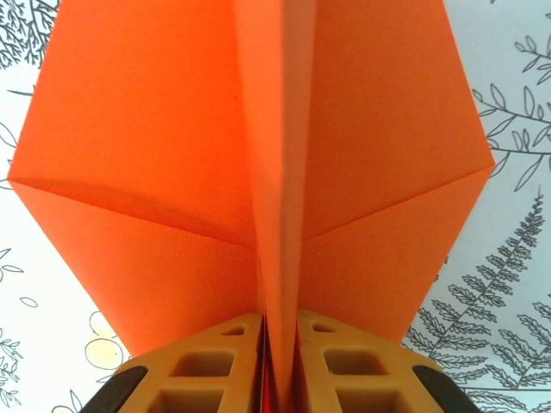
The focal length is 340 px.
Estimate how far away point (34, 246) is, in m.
0.10
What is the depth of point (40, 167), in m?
0.07
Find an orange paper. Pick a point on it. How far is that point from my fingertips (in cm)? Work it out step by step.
Where the fingertips would meet: pixel (278, 329), depth ≈ 9.4 cm
Orange paper: pixel (209, 142), depth ≈ 7.3 cm
Forward = object depth − fingertip depth = 7.3 − 9.4 = -2.1 cm
Right of the fingertips ≈ -1.5 cm
Down from the fingertips ≈ -4.8 cm
Total distance = √(forward² + right² + down²) = √((-2.1)² + (-1.5)² + (-4.8)²) = 5.4 cm
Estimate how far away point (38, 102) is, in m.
0.07
